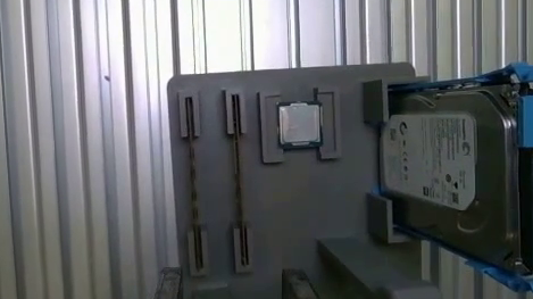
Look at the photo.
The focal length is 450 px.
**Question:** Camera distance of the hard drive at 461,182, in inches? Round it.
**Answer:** 11 in.

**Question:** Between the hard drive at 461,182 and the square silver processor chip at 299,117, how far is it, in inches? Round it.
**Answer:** 5 in.

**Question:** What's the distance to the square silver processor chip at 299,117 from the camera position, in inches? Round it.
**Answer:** 14 in.

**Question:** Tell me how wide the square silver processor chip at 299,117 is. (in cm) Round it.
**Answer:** 3 cm.

